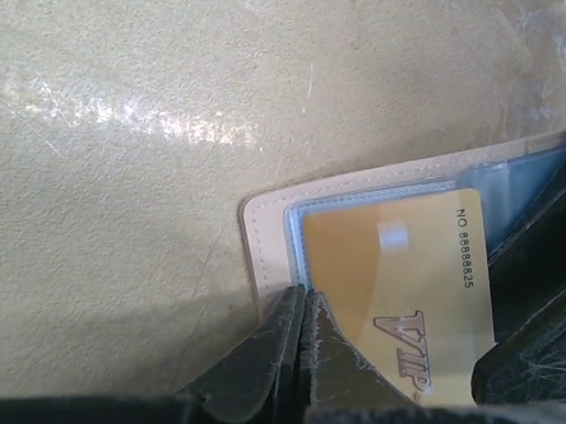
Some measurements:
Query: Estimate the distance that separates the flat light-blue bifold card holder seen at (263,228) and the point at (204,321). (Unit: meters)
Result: 0.030 m.
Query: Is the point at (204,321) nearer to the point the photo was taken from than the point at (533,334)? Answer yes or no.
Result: No.
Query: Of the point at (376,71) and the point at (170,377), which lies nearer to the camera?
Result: The point at (170,377).
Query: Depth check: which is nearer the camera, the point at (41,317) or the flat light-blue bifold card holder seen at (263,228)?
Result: The point at (41,317).
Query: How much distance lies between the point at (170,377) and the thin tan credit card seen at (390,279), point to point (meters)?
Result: 0.068 m.
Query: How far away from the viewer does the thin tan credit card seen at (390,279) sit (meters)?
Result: 0.148 m.
